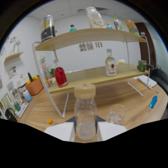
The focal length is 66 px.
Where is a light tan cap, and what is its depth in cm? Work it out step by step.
Position in the image: (85, 90)
Edges: (74, 91), (95, 91)
Size in the image = 95 − 74 = 21 px
Actual size ≈ 3.0 cm
Distance from the camera = focal length × actual size / size in the image = 66 × 3.0 / 21 = 9.4 cm
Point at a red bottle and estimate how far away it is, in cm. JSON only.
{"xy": [60, 76], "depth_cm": 20.9}
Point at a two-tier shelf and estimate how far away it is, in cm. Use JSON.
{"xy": [94, 75], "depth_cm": 26.7}
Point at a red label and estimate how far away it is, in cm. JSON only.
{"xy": [110, 64], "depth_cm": 19.9}
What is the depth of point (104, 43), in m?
1.687
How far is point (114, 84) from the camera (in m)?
0.473
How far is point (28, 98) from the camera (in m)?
0.454
